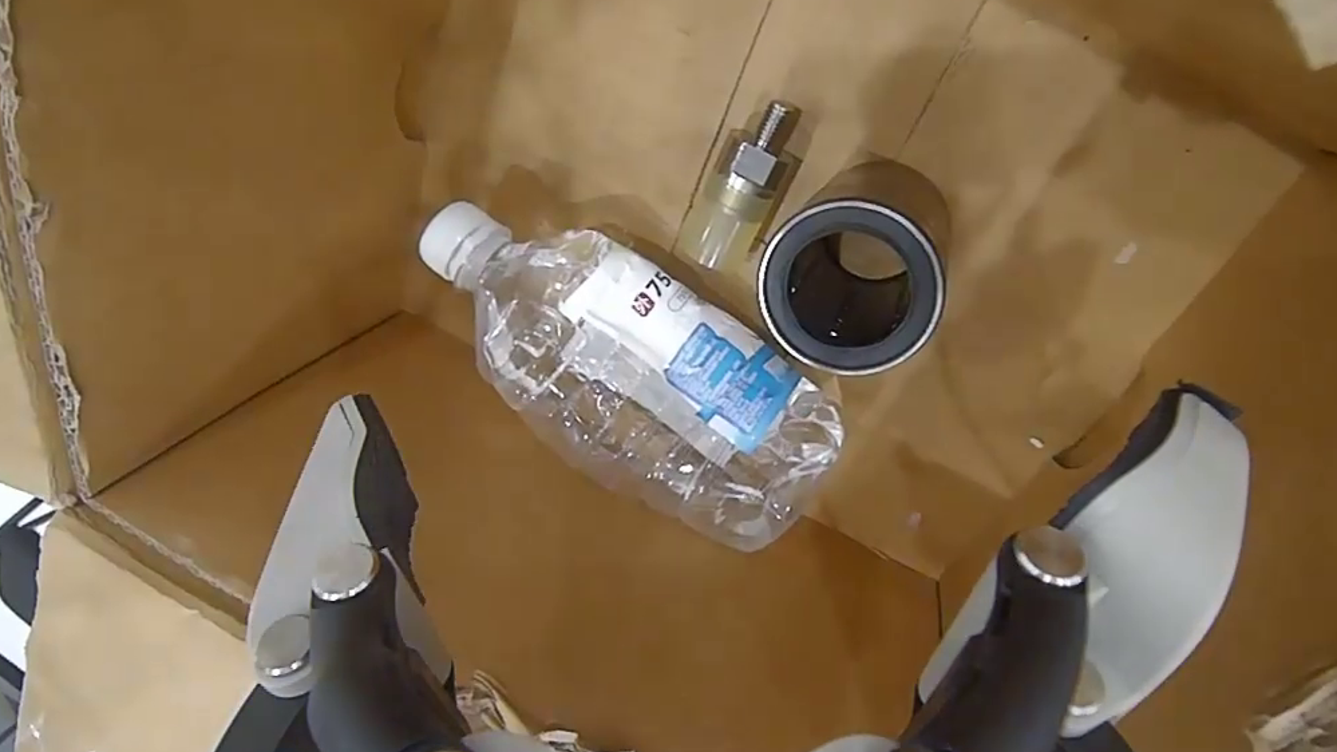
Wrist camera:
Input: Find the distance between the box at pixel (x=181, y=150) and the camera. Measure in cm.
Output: 17.0 cm
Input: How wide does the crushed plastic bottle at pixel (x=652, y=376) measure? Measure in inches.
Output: 3.3 in
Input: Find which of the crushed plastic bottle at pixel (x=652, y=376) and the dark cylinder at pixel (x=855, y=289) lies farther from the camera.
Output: The crushed plastic bottle
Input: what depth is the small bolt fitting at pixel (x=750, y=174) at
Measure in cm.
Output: 22.6 cm
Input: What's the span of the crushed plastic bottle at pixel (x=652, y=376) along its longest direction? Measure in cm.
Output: 18.5 cm
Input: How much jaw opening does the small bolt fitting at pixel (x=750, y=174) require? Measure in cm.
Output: 2.8 cm
